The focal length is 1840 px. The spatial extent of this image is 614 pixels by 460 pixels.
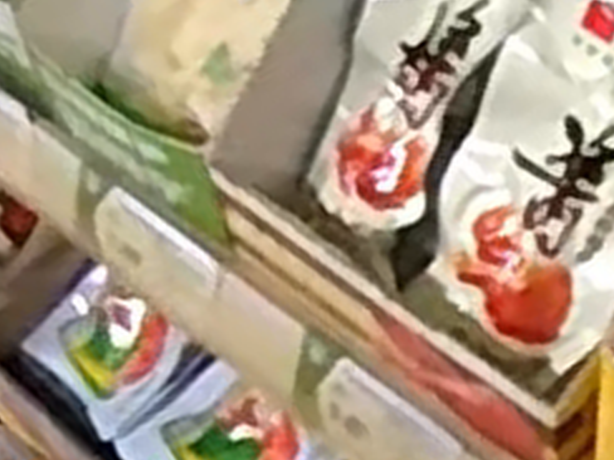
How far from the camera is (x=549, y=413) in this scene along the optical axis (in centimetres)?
52.7

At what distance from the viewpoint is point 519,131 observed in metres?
0.555

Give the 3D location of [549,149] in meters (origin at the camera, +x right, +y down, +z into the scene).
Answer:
(0.073, -0.024, 0.550)

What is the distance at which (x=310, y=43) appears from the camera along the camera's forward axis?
0.586m

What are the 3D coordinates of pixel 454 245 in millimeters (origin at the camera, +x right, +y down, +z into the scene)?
(46, 5, 577)

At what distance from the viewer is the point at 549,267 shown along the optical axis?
55.3 cm

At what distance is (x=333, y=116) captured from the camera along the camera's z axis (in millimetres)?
614

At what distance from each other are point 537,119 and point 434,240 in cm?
5.8

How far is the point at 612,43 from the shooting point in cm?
53.1

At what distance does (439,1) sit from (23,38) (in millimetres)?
154

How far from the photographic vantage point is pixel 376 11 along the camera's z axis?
23.24 inches

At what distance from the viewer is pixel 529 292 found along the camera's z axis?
557mm

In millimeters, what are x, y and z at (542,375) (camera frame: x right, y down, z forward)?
(73, 45, 566)

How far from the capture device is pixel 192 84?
2.113 ft
